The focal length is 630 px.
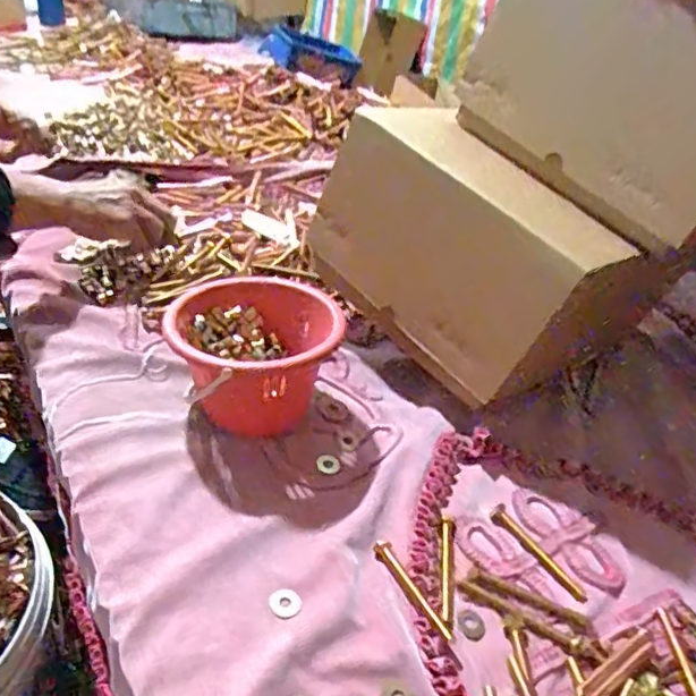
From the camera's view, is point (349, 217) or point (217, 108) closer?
point (349, 217)

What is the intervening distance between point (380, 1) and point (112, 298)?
1.315 meters

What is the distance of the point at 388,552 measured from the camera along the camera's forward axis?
56.0 cm

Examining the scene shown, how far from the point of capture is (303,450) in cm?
64.8

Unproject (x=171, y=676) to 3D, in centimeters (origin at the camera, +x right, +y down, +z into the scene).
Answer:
(-13.1, 24.6, 44.0)

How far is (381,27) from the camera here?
158.1 centimetres

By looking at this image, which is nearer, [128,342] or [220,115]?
[128,342]

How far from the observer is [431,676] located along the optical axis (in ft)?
1.563

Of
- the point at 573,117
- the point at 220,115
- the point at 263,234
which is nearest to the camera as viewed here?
the point at 573,117

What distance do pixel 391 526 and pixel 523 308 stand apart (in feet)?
0.812

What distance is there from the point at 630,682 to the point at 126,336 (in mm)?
600

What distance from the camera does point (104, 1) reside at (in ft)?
5.887

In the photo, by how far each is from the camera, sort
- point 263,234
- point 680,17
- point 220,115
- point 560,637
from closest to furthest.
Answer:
1. point 560,637
2. point 680,17
3. point 263,234
4. point 220,115

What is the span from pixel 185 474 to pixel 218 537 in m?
0.083

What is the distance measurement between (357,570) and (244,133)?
1.003 m

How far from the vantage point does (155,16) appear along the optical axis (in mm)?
1850

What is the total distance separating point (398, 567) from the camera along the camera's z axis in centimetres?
55.1

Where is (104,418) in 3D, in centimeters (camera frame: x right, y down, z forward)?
(-25.6, 7.5, 63.5)

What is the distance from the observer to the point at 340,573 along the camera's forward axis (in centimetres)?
53.6

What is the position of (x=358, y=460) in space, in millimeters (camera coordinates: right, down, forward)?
(9, 118, 655)

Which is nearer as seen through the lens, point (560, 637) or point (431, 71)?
point (560, 637)

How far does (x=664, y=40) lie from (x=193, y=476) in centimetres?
58.2

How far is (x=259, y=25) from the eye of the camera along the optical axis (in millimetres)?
1962
